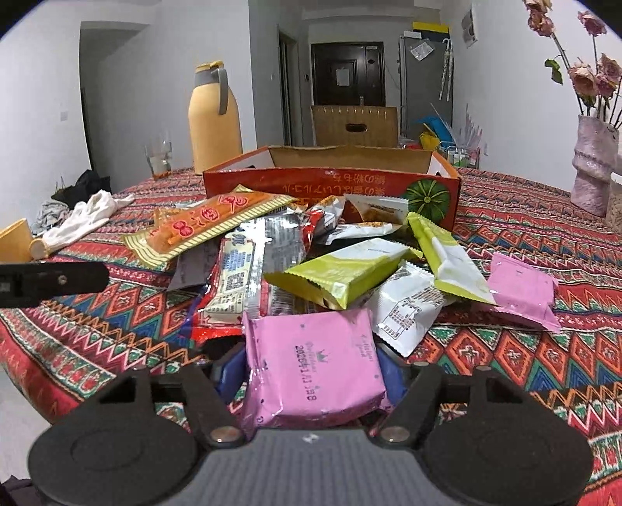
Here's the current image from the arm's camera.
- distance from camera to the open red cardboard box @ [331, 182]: 0.317 m
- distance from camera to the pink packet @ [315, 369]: 0.118 m
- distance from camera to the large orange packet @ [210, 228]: 0.239 m
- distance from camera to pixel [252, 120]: 2.552 m
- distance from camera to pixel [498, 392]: 0.072 m
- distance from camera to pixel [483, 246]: 0.288 m
